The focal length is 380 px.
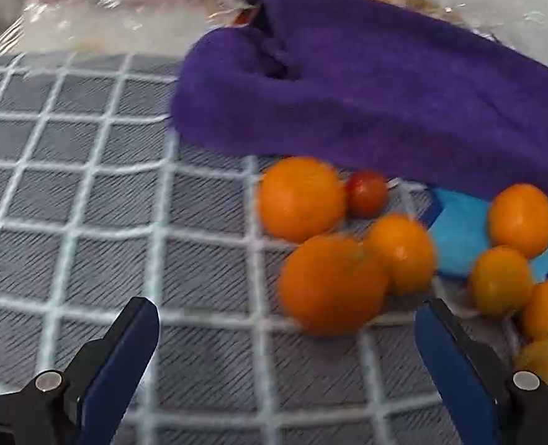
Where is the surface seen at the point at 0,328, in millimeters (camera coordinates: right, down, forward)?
(-110, 44, 122)

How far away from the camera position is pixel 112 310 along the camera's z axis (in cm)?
13.8

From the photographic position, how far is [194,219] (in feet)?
0.56

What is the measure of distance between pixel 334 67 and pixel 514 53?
223mm

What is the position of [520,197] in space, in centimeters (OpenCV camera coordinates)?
(13.0, -1.2, 17.2)

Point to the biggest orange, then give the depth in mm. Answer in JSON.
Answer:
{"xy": [332, 285], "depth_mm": 133}

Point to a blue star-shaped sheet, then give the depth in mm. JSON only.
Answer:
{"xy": [462, 233], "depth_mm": 192}

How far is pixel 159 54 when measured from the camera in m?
0.24

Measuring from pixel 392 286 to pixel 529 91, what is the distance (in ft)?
1.04

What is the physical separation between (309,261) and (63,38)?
0.800ft

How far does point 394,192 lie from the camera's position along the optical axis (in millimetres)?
201

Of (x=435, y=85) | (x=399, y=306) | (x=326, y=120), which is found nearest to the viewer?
(x=399, y=306)

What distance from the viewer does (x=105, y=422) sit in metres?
0.07

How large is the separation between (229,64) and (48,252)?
0.13 metres

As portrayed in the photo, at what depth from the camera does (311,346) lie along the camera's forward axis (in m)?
0.14

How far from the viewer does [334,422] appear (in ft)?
0.41

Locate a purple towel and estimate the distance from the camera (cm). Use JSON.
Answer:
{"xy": [387, 93], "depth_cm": 25.6}

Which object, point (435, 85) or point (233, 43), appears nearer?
point (233, 43)

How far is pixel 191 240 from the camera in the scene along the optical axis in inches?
6.42

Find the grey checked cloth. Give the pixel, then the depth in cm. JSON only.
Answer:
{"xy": [15, 205], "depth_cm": 15.7}

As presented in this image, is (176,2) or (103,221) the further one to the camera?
(176,2)

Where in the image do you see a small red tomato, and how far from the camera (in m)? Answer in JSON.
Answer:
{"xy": [367, 193], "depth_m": 0.178}
